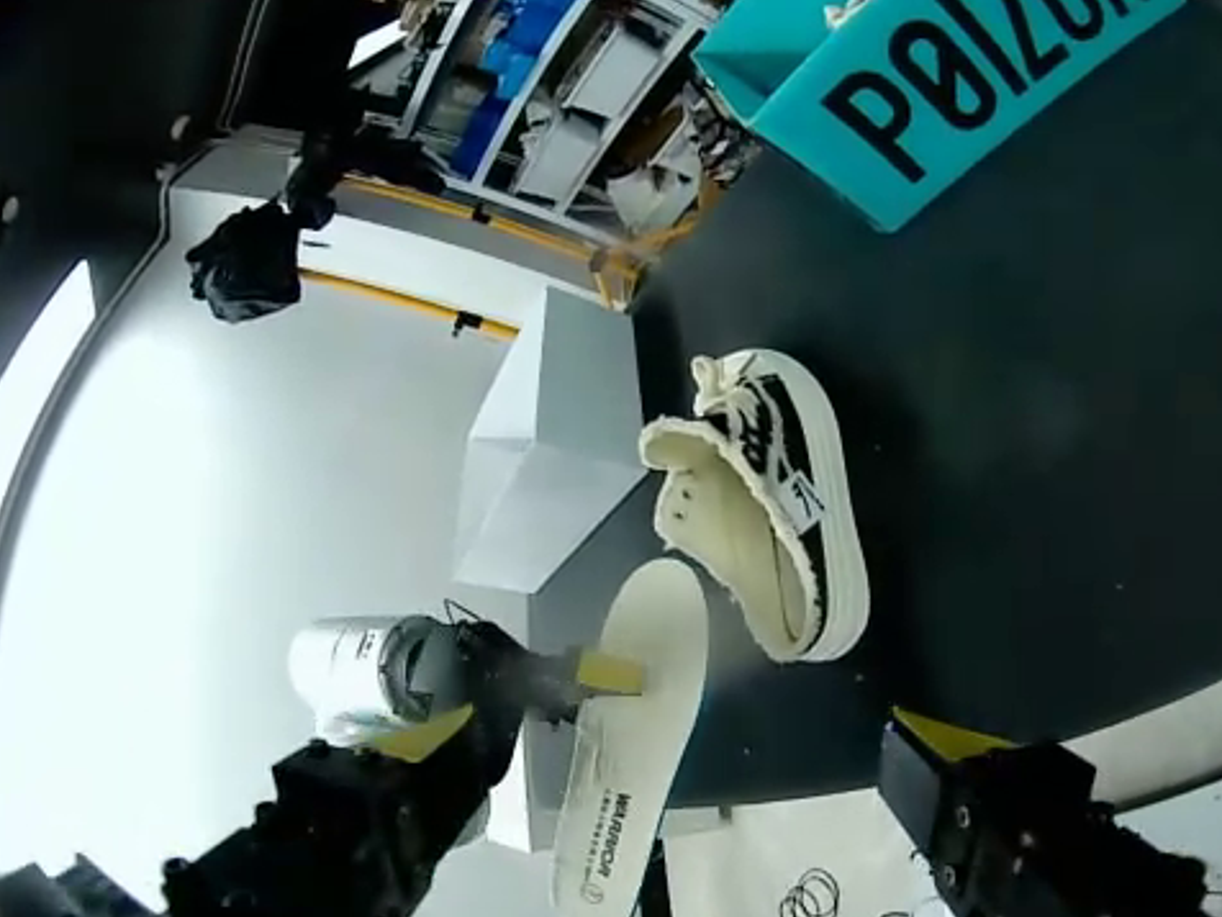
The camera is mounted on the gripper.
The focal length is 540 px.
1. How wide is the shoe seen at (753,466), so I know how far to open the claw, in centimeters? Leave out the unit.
13.7
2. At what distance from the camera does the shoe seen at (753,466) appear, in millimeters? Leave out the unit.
321
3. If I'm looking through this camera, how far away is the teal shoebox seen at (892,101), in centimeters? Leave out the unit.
25.6
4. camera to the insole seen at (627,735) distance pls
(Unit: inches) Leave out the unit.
11.7
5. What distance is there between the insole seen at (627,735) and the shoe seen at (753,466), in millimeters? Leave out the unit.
176
